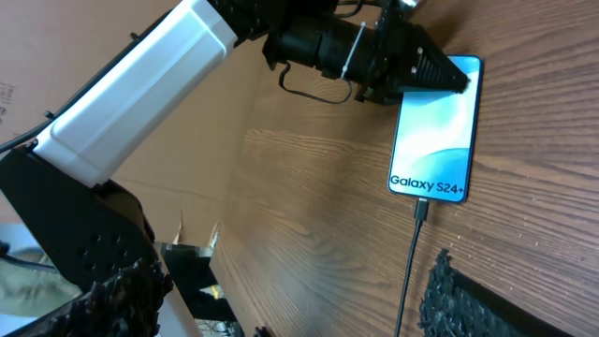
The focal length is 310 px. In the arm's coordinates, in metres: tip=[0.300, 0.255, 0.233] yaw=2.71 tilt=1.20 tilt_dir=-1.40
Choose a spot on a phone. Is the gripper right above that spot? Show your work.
Phone: at (431, 159)
Spot straight below the gripper: (573, 299)
Gap right in the picture ≈ -0.075 m
Gap up in the picture ≈ 0.142 m
Picture right, in the arm's axes = (cos(yaw), sin(yaw)) = (cos(2.71), sin(2.71)) = (-0.908, 0.418)
Picture up, in the arm's axes = (-sin(yaw), cos(yaw)) = (-0.418, -0.908)
Move = gap right × picture right + gap up × picture up = -0.075 × (-0.908, 0.418) + 0.142 × (-0.418, -0.908) = (0.009, -0.160) m
Target = tip + move = (0.300, 0.255) + (0.009, -0.160) = (0.309, 0.095) m
Distance to move = √(0.009² + (-0.160)²) = 0.160 m
Lined up (within 0.02 m)? 0.160 ≥ 0.02, so no
